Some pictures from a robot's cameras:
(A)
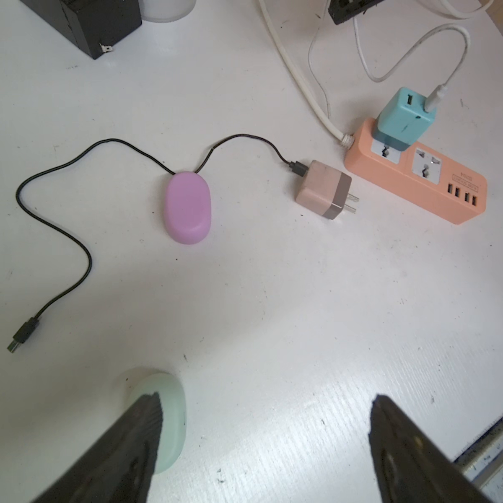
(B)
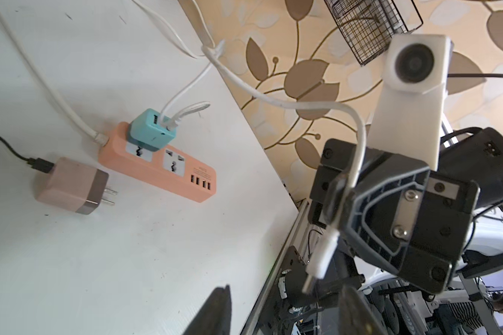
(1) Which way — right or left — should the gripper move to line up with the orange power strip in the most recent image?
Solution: Left
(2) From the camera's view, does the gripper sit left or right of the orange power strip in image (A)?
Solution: Left
